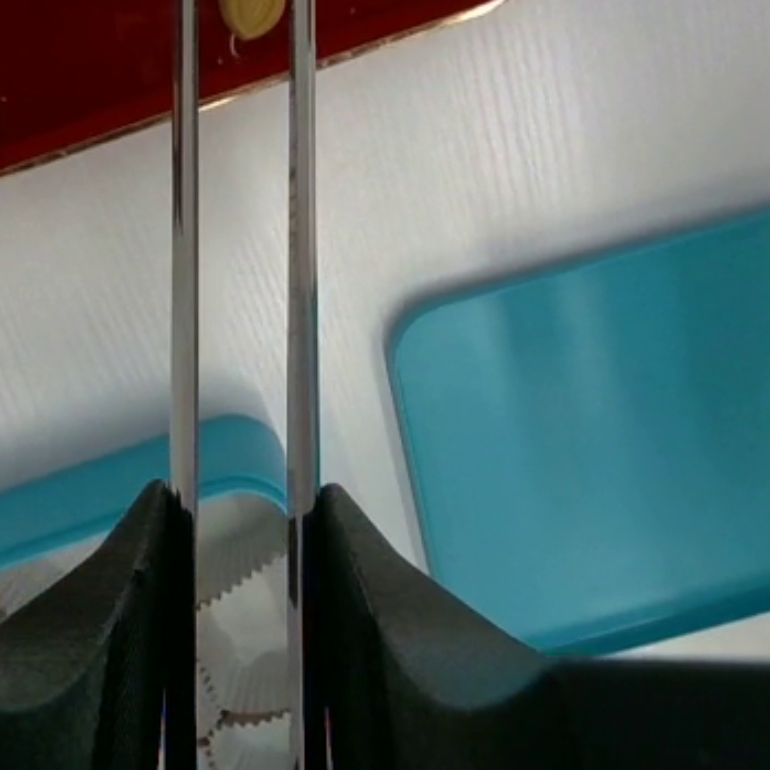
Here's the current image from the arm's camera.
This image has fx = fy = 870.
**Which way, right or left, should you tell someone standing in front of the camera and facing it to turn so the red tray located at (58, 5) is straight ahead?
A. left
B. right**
B

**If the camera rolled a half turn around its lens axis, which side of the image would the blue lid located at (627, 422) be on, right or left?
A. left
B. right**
A

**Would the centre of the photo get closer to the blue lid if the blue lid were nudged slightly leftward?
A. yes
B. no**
A

